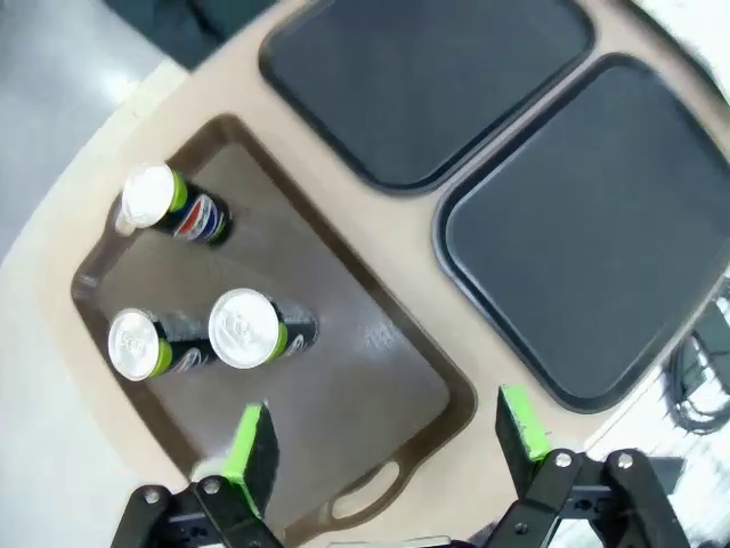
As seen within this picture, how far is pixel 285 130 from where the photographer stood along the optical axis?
1.335 ft

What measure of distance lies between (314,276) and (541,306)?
0.218 m

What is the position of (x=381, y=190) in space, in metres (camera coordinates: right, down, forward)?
(0.016, -0.086, 0.389)

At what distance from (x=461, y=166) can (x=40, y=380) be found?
593mm

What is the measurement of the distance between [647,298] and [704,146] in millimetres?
203

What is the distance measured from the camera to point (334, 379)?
0.382 meters

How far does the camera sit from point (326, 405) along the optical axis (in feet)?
1.252

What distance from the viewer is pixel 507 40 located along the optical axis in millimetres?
380

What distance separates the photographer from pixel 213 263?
0.402 m

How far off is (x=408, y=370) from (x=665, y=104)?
0.416m

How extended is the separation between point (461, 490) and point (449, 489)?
0.012 metres

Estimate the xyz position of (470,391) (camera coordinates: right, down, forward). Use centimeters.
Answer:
(9.7, 10.2, 36.1)

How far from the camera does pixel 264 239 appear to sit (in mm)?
397

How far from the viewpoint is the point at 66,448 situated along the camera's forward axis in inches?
16.48

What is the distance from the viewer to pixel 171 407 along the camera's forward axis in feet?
1.307

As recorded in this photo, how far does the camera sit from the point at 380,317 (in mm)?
380

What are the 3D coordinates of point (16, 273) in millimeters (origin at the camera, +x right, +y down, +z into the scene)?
(-507, -9, 448)

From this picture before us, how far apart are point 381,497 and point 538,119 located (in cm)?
40.9
